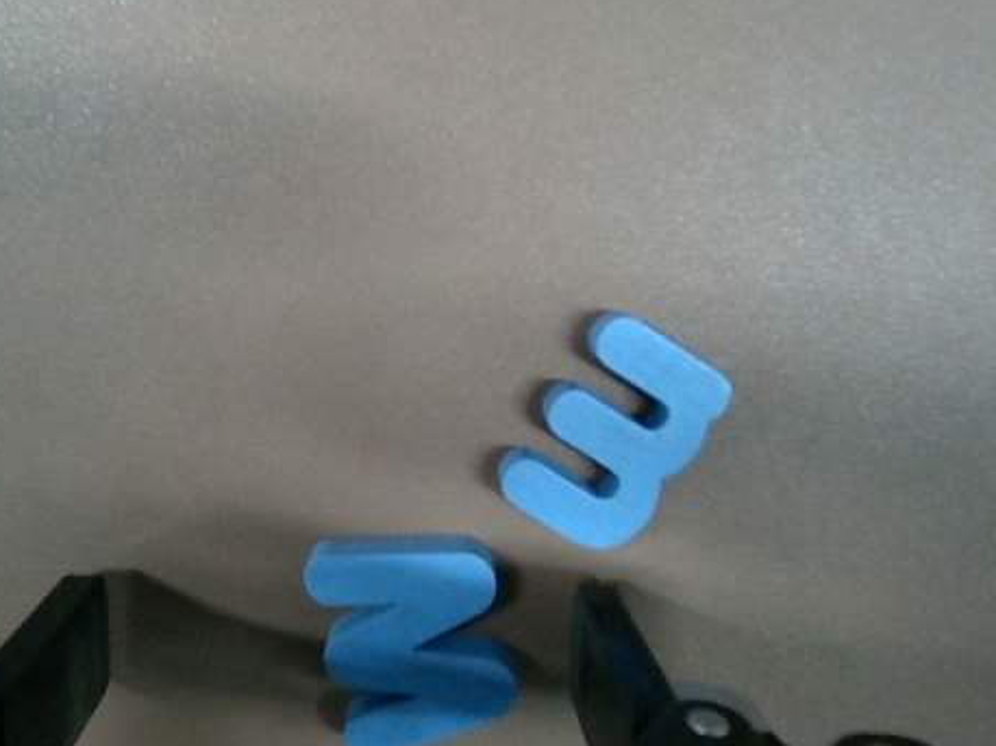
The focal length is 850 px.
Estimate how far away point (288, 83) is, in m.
0.14
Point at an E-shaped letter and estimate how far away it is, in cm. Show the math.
Position in the image: (616, 433)
Endpoints: (546, 391), (673, 476)
Size in the image = sqrt((673 - 546)**2 + (476 - 391)**2) = 153 px
Physical size ~ 2.4 cm
Depth = focal length * physical size / size in the image = 850 * 2.4 / 153 = 13.3 cm
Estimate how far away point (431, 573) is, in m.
0.14
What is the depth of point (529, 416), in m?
0.14
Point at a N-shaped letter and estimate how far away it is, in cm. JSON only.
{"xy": [414, 642], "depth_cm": 14.3}
